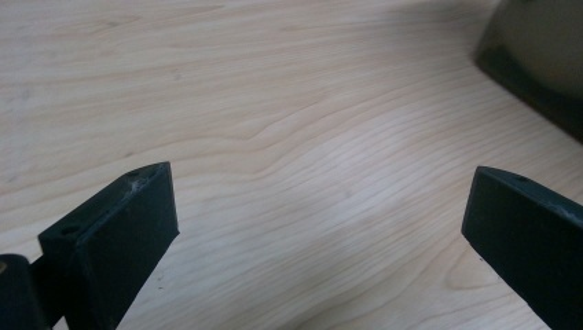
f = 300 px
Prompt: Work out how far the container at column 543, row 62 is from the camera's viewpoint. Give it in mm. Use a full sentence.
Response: Relative to the camera, the container at column 543, row 62 sits at a depth of 210 millimetres.

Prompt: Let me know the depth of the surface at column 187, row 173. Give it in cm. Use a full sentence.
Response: The distance between the lens and the surface at column 187, row 173 is 16.1 centimetres.

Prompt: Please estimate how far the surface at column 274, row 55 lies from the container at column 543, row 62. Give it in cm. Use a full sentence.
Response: Measured in 3D, the distance from the surface at column 274, row 55 to the container at column 543, row 62 is 19.4 centimetres.

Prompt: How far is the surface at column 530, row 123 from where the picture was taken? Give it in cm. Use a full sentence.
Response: The distance from the camera to the surface at column 530, row 123 is 21.0 centimetres.

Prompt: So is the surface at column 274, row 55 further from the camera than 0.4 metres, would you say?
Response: No

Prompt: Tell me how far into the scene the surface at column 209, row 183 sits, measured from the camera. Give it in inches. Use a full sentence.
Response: The distance between the lens and the surface at column 209, row 183 is 6.2 inches.

